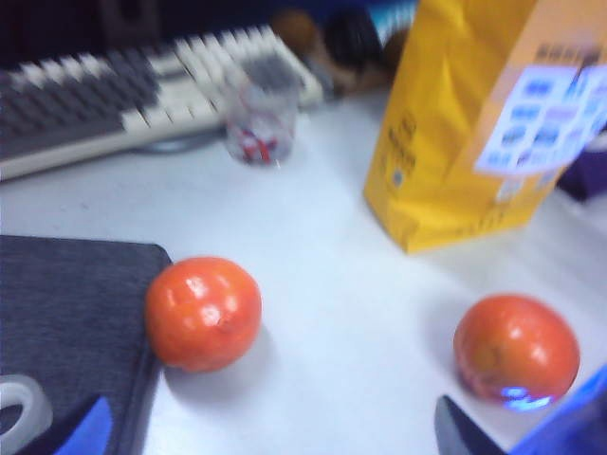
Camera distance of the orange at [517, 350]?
0.266 metres.
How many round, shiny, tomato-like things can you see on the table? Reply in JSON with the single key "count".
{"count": 2}
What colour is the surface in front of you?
The surface is white or very pale.
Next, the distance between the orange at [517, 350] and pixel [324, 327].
0.138 metres.
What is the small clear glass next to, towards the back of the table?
The small clear glass is next to a computer keyboard.
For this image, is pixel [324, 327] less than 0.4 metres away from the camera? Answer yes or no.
Yes.
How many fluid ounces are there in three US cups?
There are 24 US fluid ounces in three US cups.
